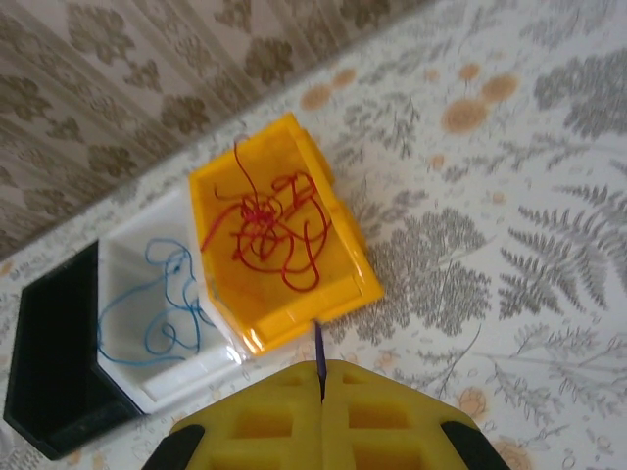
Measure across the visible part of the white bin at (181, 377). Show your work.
Actual size: about 18.0 cm
Edge pixels: (126, 223), (180, 397)
Size in the image = sqrt((180 - 126)^2 + (397 - 223)^2) = 182 px
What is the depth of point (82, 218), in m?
0.581
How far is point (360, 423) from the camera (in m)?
0.071
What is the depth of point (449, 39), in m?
0.407
